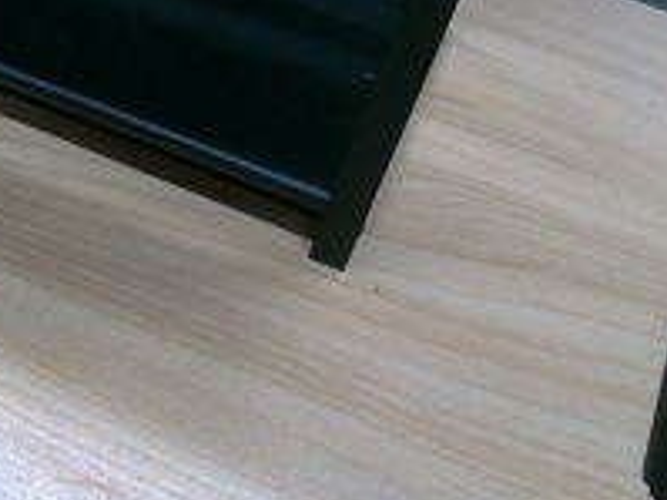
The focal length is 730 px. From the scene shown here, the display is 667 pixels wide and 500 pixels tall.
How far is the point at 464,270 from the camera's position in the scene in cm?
18.1

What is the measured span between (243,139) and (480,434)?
86 mm

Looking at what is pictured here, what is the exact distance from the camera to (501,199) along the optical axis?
0.213 meters

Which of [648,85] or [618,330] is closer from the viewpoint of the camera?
[618,330]

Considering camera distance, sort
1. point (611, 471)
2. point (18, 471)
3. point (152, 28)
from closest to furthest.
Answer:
point (18, 471) → point (611, 471) → point (152, 28)

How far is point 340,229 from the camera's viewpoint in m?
0.158

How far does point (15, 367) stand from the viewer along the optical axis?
0.381ft

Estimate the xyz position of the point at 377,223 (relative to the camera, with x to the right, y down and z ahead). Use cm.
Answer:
(1.0, -0.6, 18.4)

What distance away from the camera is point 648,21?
16.45 inches

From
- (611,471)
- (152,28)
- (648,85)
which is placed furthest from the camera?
(648,85)

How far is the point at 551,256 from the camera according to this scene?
0.197 meters

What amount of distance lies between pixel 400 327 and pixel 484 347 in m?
0.019

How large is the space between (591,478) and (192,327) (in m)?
0.079

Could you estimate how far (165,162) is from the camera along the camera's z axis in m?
0.176

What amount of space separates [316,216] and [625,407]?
7.8 centimetres

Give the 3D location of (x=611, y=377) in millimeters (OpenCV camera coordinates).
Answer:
(59, 28, 165)

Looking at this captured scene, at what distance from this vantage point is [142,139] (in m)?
0.169

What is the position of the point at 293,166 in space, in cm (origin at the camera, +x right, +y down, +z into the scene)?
(-1.0, -1.9, 17.1)

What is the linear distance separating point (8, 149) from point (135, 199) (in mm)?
33

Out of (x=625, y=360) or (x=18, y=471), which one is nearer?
(x=18, y=471)

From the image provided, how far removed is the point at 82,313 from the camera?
130 millimetres

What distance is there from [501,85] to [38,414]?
0.721 ft

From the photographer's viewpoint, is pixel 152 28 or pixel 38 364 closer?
pixel 38 364
